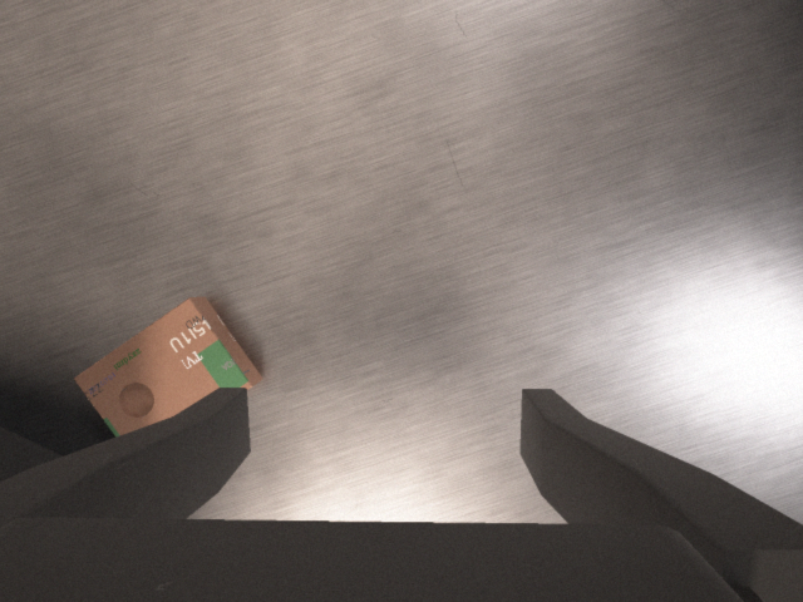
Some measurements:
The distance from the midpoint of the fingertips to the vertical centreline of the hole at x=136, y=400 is 5 inches.
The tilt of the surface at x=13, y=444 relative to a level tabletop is 90°.
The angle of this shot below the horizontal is 88°.
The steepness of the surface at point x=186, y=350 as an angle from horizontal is 0°.
